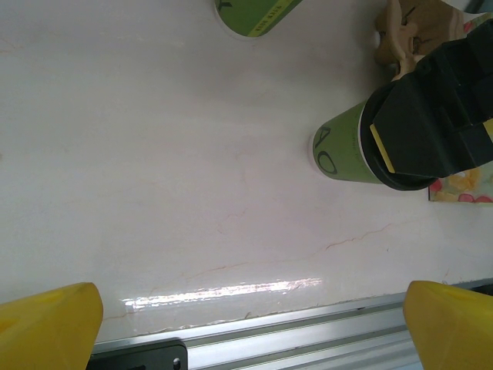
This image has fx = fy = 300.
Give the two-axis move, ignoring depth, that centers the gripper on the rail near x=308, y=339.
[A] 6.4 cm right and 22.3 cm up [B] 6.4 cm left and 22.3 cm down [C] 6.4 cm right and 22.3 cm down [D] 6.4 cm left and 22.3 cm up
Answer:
[C]
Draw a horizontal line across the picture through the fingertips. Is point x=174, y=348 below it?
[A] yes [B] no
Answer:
[A]
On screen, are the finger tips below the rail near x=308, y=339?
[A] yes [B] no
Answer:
[B]
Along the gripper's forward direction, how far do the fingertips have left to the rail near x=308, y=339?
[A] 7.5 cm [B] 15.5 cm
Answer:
[B]
